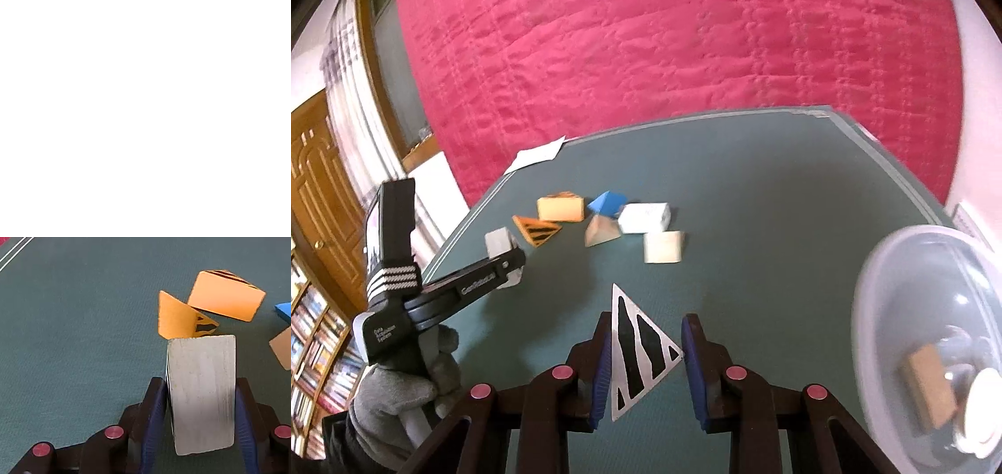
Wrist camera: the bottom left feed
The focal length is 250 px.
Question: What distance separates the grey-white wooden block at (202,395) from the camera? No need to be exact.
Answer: 11 centimetres

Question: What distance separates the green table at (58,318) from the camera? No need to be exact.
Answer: 20 centimetres

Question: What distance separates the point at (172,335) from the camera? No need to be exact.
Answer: 18 centimetres

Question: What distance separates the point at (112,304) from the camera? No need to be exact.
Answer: 21 centimetres

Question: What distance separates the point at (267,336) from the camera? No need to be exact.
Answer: 19 centimetres

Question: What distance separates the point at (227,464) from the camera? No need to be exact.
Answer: 13 centimetres

